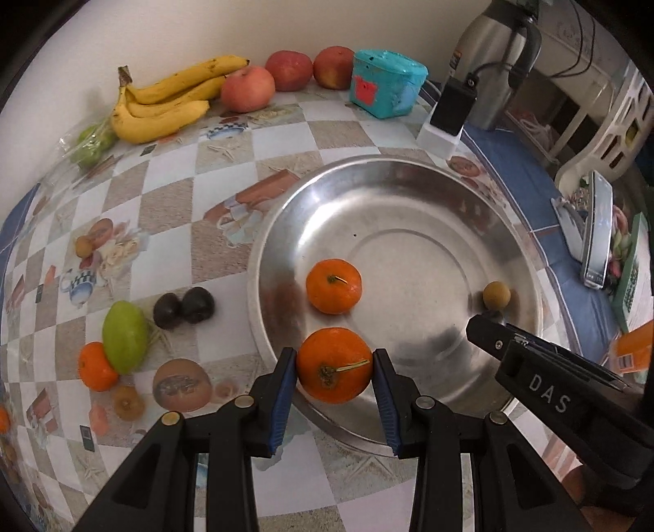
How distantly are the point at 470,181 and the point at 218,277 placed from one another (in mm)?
286

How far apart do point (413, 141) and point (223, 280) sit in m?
0.269

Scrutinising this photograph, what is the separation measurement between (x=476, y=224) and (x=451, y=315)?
94 millimetres

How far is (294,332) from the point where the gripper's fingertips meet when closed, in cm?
4.0

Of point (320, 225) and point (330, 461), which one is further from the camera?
point (320, 225)

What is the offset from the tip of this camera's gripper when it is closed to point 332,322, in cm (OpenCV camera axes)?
(0.1, -1.1, 4.4)

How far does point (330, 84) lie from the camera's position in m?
0.288

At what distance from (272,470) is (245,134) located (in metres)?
0.324

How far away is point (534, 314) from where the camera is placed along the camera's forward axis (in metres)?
0.159

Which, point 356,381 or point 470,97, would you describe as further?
point 470,97

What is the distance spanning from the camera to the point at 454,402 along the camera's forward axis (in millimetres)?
157

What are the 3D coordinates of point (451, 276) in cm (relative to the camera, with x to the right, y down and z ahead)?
(10.3, -1.0, 19.7)

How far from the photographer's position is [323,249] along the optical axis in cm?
19.3

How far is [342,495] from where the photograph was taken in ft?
0.426

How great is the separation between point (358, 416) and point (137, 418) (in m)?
0.159

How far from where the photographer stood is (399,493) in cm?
13.1

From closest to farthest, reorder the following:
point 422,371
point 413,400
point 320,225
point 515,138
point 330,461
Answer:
point 413,400 < point 330,461 < point 422,371 < point 320,225 < point 515,138

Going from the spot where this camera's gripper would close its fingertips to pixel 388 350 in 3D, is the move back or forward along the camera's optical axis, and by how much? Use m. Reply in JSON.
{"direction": "forward", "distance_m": 0.041}

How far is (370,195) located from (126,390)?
0.255 metres

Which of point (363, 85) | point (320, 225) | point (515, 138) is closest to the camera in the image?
point (320, 225)

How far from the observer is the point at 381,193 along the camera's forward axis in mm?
212

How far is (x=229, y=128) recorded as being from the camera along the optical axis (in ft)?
0.797

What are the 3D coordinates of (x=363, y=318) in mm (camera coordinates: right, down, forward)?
(23, 22, 178)

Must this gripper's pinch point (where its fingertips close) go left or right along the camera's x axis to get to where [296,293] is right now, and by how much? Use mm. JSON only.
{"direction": "left", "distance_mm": 24}

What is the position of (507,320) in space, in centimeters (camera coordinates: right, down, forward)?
(15.5, 2.8, 18.0)

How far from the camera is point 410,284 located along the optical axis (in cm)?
19.1

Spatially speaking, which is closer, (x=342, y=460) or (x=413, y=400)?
(x=413, y=400)
